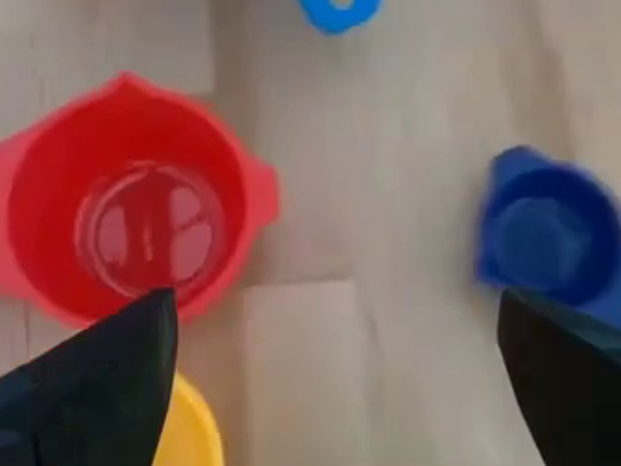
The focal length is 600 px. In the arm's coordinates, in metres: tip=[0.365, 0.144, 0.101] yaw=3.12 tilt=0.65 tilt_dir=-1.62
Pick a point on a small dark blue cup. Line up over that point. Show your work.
Small dark blue cup: at (546, 232)
Spot straight below the gripper: (314, 347)
Gap right in the image ~ 0.087 m
Gap up in the image ~ 0.042 m
Image right, in the arm's axes = (cos(yaw), sin(yaw)) = (cos(3.12), sin(3.12)) = (-1.000, 0.022)
Image up, in the arm's axes = (-sin(yaw), cos(yaw)) = (-0.022, -1.000)
Move = gap right * image right + gap up * image up = 0.087 * (-1.000, 0.022) + 0.042 * (-0.022, -1.000) = (-0.088, -0.040) m
Goal = tip + move = (0.365, 0.144) + (-0.088, -0.040) = (0.277, 0.104) m
Distance to move = sqrt((-0.088)**2 + (-0.040)**2) = 0.097 m
Already lined up (within 0.02 m)? 0.097 >= 0.02, so no
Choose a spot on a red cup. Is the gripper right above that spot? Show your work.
Red cup: at (139, 222)
Spot straight below the gripper: (314, 347)
Gap right in the image ~ -0.065 m
Gap up in the image ~ 0.045 m
Image right, in the arm's axes = (cos(yaw), sin(yaw)) = (cos(3.12), sin(3.12)) = (-1.000, 0.022)
Image up, in the arm's axes = (-sin(yaw), cos(yaw)) = (-0.022, -1.000)
Move = gap right * image right + gap up * image up = -0.065 * (-1.000, 0.022) + 0.045 * (-0.022, -1.000) = (0.064, -0.046) m
Goal = tip + move = (0.365, 0.144) + (0.064, -0.046) = (0.429, 0.098) m
Distance to move = sqrt(0.064**2 + (-0.046)**2) = 0.079 m
Lined up (within 0.02 m)? 0.079 >= 0.02, so no
